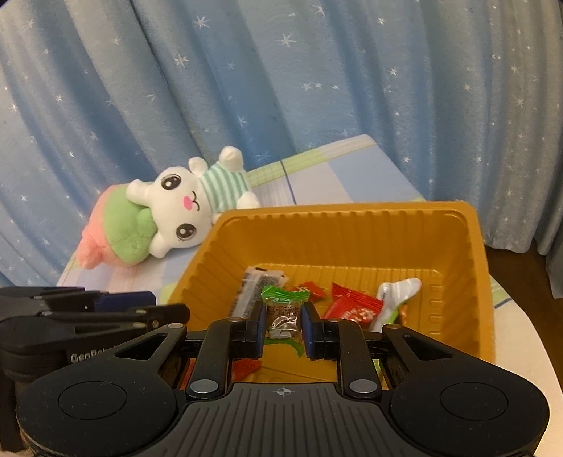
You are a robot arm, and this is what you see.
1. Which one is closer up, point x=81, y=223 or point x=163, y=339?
Point x=163, y=339.
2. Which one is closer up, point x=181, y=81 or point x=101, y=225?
Point x=101, y=225.
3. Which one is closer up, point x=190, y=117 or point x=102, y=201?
Point x=102, y=201.
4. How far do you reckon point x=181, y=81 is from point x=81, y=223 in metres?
0.484 metres.
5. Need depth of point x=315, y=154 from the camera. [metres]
0.490 metres.
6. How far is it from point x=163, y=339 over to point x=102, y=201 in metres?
0.398 metres.
